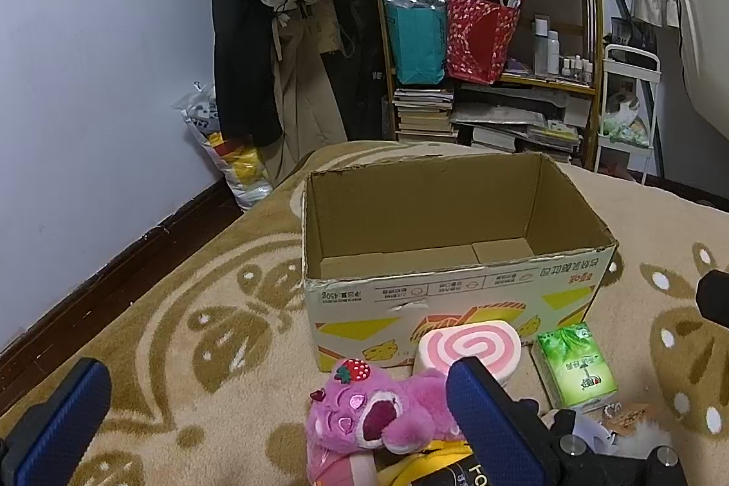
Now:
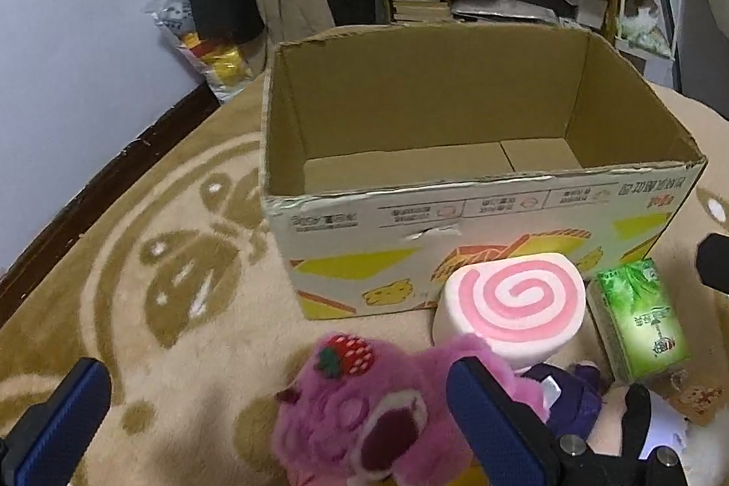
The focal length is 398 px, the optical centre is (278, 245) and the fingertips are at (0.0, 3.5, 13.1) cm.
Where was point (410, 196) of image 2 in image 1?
[393, 281]
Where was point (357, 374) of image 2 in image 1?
[361, 380]
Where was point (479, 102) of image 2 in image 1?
[454, 215]
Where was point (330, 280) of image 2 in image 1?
[341, 339]
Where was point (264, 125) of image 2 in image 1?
[302, 236]
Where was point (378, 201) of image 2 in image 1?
[374, 284]
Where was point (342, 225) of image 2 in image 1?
[352, 299]
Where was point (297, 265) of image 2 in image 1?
[320, 327]
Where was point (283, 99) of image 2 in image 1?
[311, 214]
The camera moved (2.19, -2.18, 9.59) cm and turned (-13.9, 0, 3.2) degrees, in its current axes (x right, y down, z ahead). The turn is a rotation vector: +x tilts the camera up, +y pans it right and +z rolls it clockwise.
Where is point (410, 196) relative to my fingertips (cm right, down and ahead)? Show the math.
Match in image 1: (393, 281)
Lens distortion: too large to triangulate
Estimated depth: about 14.4 cm
Right of the camera: about 5.0 cm
Down from the camera: about -1.9 cm
From the fingertips = (right, down, depth) - fingertips = (5.0, -1.9, 14.4) - (0.0, 3.5, 13.1) = (5.0, -5.4, 1.3) cm
Between the fingers? no
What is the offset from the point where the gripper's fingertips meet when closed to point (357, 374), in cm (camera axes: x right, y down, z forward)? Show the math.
Match in image 1: (361, 380)
Lens distortion: small
Without the rotation = (361, 380) rotated by (13.9, 0, -3.2) degrees = (361, 274)
Parallax in y = 274 - 374 = -100 px
Pixels from centre = 274 - 245 = 29 px
Depth = (focal length * move down - pixels from centre * move ahead) / parallax = (398 * (-2.18) - 29 * 9.59) / (-100) = (-867.64 - 278.11) / (-100) = -1145.75 / (-100) = 11.5 cm
Right of the camera: about 2.4 cm
Down from the camera: about 3.9 cm
From the fingertips = (right, down, depth) - fingertips = (2.4, 3.9, 11.5) - (0.0, 3.5, 13.1) = (2.4, 0.4, -1.6) cm
Between the fingers? maybe
